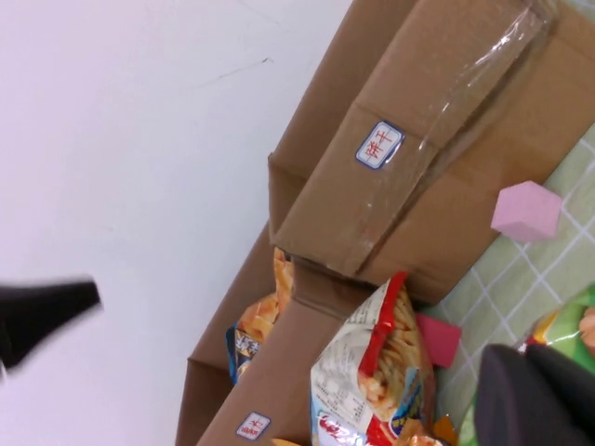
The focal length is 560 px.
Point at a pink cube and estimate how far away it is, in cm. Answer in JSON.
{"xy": [527, 209], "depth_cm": 45.8}
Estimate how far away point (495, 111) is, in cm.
45.2
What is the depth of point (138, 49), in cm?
60.8
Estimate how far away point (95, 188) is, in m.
0.68
